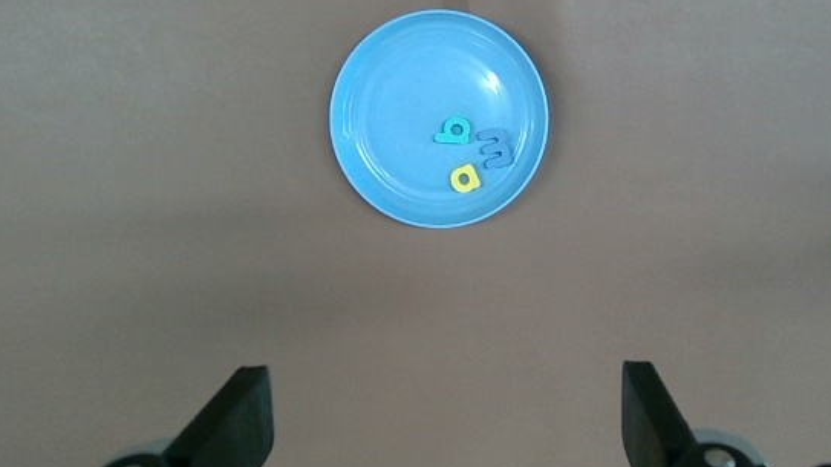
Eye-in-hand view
How far up or down in the gripper frame must the TCP shift to be aligned with the blue plate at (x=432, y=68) (mm)? Reply in plain English.

104 mm up relative to the gripper axis.

how far ahead along the gripper direction is the blue plate
[mm] Reply in plain English.

It's 399 mm.

Left or right: where is the blue plate relative to the jaws? Reply in plain English.

I'm going with left.

